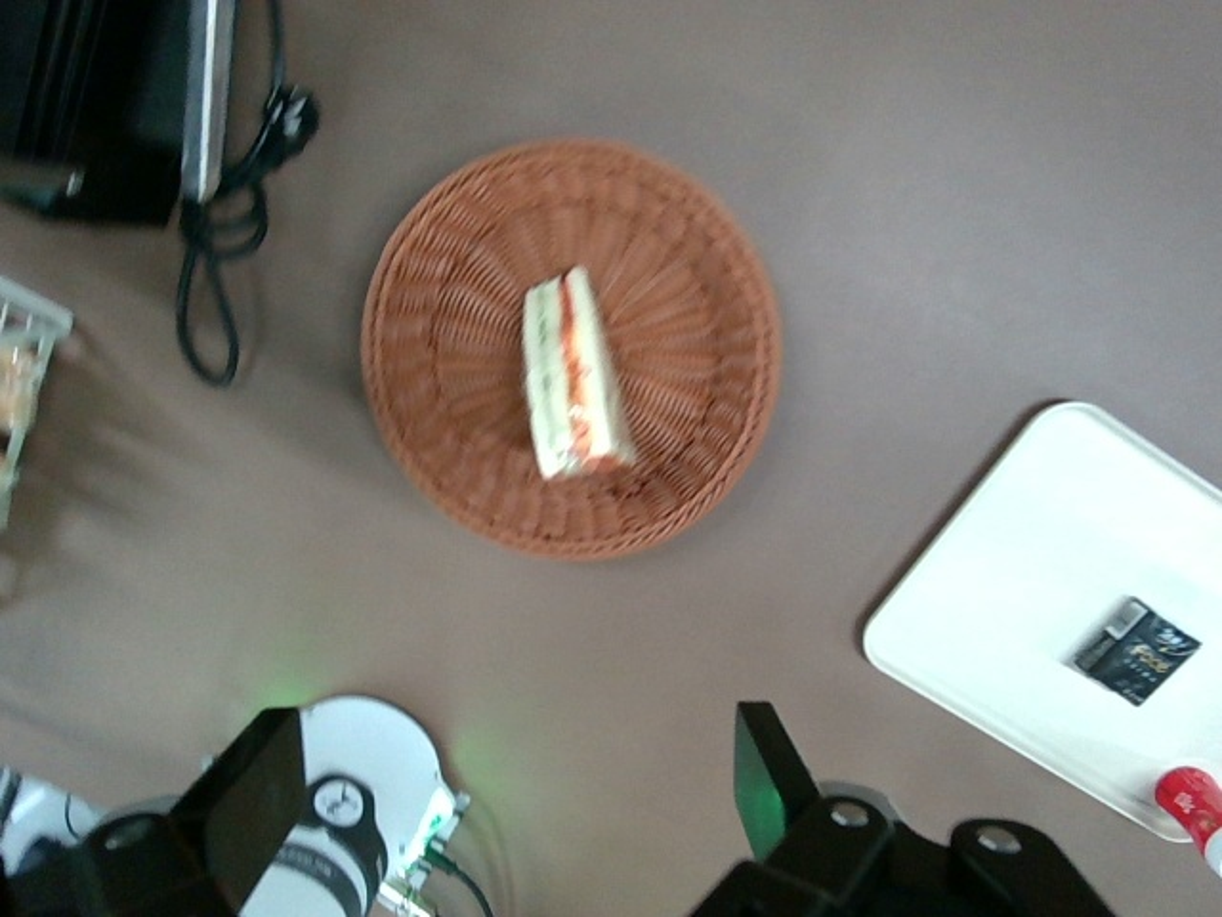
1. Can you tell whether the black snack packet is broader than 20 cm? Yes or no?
No.
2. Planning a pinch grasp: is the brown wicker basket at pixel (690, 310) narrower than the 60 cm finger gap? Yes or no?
Yes.
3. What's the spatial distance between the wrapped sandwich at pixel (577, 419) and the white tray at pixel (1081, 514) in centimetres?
41.6 cm.
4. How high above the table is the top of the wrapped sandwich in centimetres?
12.6 cm.
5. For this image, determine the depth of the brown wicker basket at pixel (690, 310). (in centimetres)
54.8 cm.
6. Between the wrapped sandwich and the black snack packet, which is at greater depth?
The black snack packet.
